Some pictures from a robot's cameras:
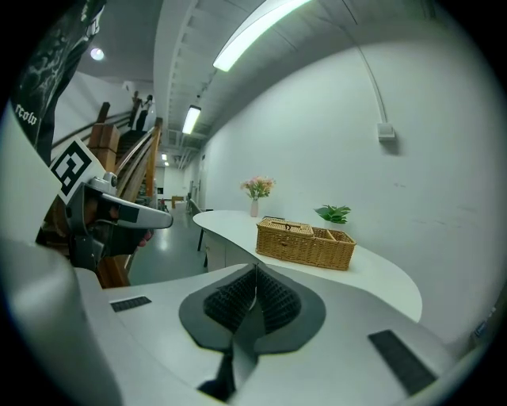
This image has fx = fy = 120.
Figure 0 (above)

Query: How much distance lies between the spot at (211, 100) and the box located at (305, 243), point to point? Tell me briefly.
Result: Approximately 297.6 cm.
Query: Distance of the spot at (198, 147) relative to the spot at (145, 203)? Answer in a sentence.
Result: It's about 311.8 cm.
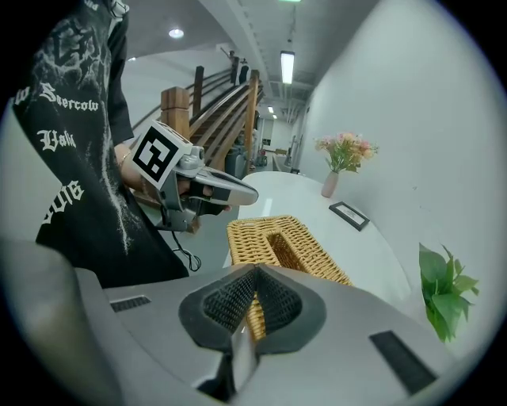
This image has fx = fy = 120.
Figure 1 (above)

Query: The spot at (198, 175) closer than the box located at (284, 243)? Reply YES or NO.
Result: YES.
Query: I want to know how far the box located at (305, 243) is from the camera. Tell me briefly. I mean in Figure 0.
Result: Roughly 33.7 cm from the viewpoint.
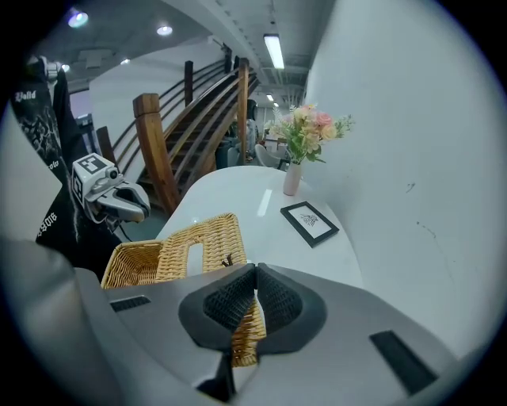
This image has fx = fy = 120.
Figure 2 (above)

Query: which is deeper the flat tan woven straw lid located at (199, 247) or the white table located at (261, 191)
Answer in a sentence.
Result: It's the white table.
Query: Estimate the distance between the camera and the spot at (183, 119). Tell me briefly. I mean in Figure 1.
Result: Close to 71.0 cm.
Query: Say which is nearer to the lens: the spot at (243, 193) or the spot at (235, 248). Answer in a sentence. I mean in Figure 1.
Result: The spot at (235, 248) is the nearer one.
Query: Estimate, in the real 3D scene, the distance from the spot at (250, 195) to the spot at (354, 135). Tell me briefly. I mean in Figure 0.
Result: Close to 82.6 cm.
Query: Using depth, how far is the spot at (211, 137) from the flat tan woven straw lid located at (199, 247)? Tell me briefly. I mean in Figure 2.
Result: 193.2 cm
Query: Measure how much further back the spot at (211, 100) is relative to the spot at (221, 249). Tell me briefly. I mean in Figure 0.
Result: 126.6 cm.
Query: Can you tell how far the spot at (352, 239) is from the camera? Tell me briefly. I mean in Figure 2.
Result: Estimated at 29.0 cm.
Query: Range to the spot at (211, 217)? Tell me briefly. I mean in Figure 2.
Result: Somewhere near 36.3 cm.
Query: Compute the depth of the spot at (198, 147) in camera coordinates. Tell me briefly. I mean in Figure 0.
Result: About 391.9 cm.
